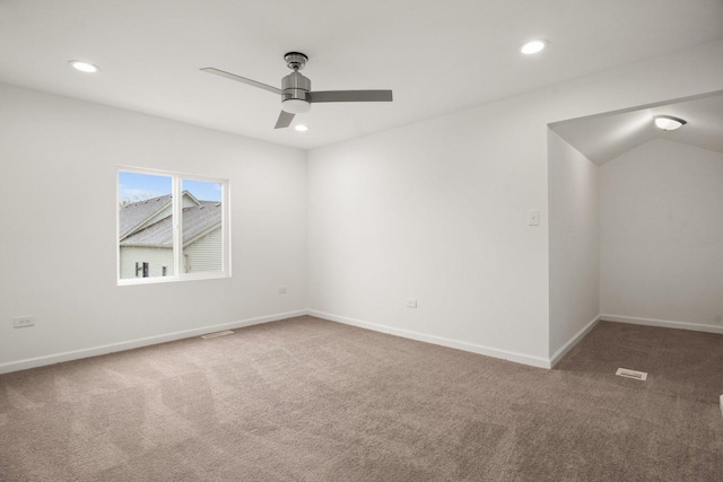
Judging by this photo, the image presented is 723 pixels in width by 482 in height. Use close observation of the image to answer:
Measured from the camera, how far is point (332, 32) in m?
2.41

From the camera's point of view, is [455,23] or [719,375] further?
[719,375]

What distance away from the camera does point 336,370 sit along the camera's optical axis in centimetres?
326

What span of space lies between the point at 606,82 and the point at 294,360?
3576 millimetres

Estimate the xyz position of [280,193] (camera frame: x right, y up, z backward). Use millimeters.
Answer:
(-1152, 677, -5277)

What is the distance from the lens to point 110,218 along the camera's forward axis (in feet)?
12.4

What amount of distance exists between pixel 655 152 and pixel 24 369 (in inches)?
290

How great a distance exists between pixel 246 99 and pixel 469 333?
10.5ft

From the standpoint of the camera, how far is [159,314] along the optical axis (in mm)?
4113

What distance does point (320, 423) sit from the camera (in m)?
2.33

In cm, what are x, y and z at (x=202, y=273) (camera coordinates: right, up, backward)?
(-199, -41, -463)

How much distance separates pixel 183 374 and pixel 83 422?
0.87 meters

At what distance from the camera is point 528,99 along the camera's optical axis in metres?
3.36

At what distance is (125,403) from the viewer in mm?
2623

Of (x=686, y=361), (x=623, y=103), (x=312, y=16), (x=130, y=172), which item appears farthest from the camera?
(x=130, y=172)

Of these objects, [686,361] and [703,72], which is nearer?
[703,72]

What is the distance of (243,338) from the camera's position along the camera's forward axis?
4.32m

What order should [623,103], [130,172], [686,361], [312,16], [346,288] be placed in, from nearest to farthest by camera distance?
[312,16]
[623,103]
[686,361]
[130,172]
[346,288]

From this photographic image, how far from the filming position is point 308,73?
9.90ft

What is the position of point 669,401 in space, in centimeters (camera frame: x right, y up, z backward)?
(216, -112, -259)

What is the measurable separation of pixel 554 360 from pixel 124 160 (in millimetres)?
4663

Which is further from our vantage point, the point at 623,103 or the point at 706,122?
the point at 706,122

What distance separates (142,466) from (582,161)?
15.9 ft
